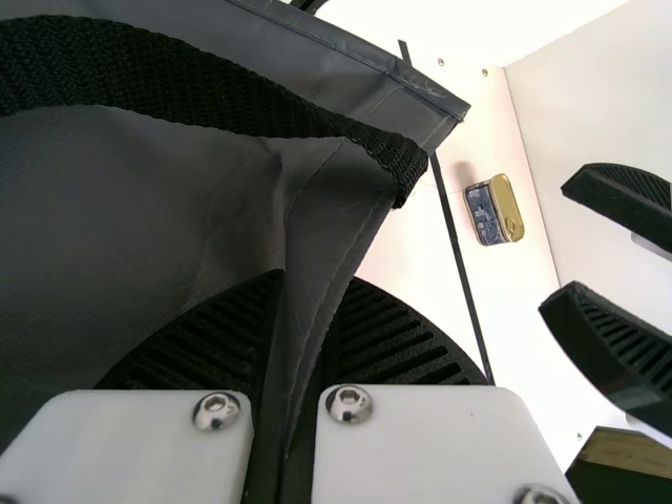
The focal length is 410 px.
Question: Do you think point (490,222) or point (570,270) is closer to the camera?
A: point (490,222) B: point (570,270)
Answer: A

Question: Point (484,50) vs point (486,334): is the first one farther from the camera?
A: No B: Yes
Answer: B

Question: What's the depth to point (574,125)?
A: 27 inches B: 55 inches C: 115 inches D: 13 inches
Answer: A

